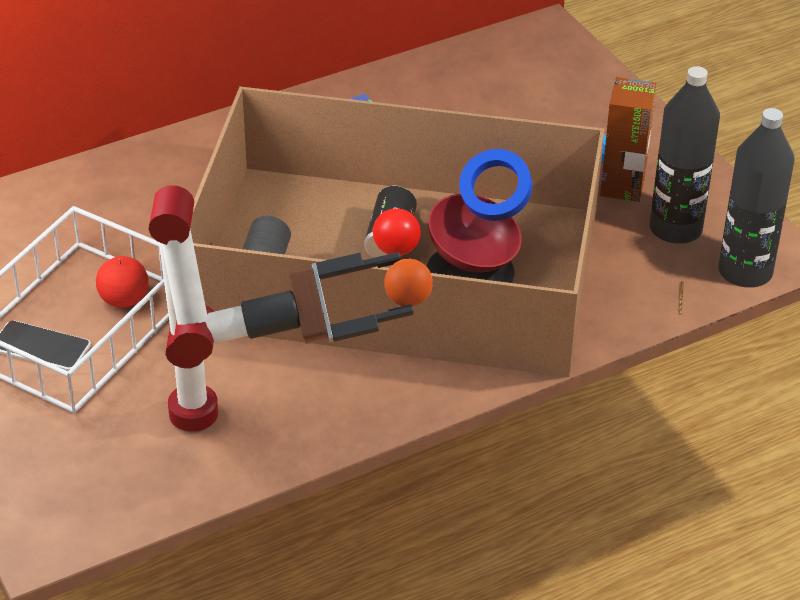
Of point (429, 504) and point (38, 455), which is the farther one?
point (429, 504)

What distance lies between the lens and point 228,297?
9.685 feet

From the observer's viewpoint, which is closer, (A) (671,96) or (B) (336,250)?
(B) (336,250)

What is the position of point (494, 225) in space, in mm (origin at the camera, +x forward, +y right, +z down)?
(3137, 152, -120)

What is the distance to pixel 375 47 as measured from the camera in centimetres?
351.3

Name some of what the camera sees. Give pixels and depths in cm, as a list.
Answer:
- bottle (757,204): 297.5 cm

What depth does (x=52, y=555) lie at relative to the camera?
2.672 metres

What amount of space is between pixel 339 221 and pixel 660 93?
1.546 meters

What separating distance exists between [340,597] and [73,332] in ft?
2.463

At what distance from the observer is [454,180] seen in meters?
3.232

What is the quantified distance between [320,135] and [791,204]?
55.70 inches

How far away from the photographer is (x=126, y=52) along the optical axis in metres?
3.245

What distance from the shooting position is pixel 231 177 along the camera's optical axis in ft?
10.450

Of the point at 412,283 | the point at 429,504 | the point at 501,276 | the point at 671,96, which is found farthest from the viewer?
the point at 671,96

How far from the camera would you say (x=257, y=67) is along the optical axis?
340.5 cm

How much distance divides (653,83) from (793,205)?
1163 millimetres

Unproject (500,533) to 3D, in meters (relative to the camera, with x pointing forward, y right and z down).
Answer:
(3.535, 0.183, 0.425)

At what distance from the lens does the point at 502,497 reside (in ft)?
11.809
